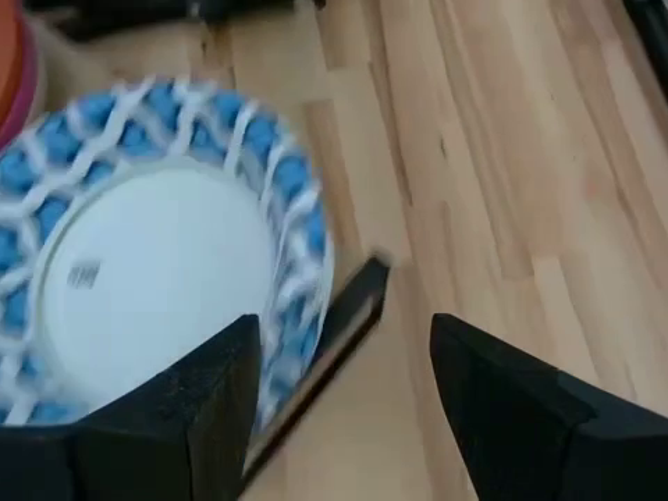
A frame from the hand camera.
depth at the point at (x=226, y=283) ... 0.22 m.
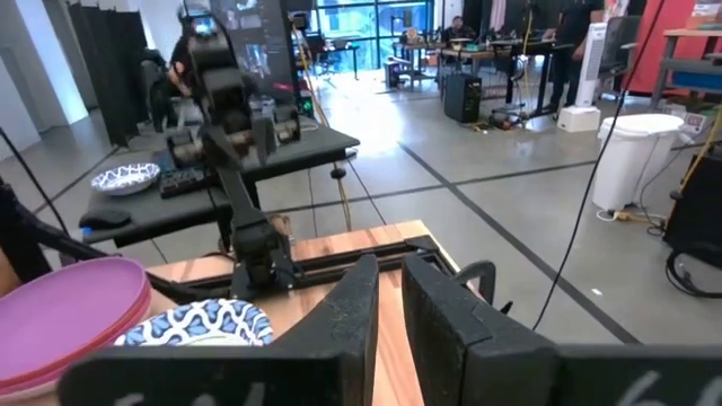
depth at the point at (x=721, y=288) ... 1.81 m.
